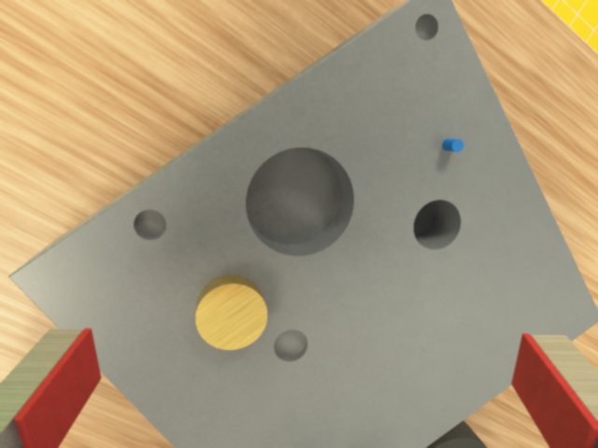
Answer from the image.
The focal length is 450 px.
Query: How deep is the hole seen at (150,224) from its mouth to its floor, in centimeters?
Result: 0.4 cm
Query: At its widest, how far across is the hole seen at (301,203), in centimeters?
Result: 4.0 cm
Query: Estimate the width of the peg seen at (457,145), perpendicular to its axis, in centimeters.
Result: 0.5 cm
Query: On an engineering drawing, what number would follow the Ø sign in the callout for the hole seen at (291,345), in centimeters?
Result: 1.4 cm
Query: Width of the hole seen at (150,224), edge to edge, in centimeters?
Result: 1.1 cm
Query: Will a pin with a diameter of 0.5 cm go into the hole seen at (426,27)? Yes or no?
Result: Yes
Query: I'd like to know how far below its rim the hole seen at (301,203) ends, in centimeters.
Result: 1.7 cm
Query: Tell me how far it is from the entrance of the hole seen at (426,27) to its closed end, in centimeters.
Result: 0.4 cm
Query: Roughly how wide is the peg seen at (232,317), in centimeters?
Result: 2.5 cm
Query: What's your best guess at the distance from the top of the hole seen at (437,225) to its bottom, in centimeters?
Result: 2.2 cm
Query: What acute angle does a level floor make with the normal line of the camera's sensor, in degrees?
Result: 73 degrees
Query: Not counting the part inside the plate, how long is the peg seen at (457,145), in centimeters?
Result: 0.7 cm
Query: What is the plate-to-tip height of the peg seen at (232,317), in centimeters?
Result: 0.9 cm
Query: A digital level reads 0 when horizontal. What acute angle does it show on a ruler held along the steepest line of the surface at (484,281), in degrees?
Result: 0 degrees
